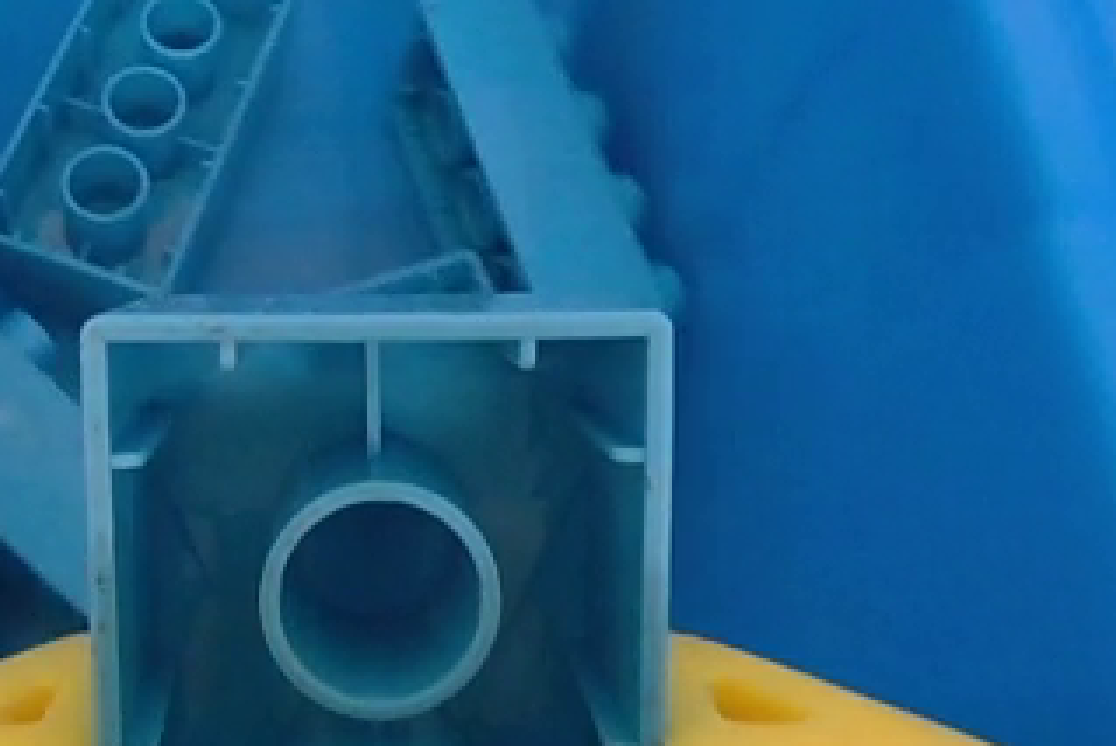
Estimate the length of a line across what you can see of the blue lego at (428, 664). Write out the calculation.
Real size ≈ 3.0 cm
Opposite edges: (95, 667), (662, 662)
Apparent size = √((662 - 95)² + (667 - 662)²) = 567 px
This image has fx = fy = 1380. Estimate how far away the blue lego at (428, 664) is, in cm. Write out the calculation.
Distance from the camera = focal length × real size / apparent size = 1380 × 3.0 / 567 = 7.3 cm
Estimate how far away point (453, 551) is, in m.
0.08
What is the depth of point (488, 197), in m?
0.21
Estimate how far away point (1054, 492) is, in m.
0.12
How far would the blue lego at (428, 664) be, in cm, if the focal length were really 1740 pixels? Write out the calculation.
Distance from the camera = focal length × real size / apparent size = 1740 × 3.0 / 567 = 9.2 cm
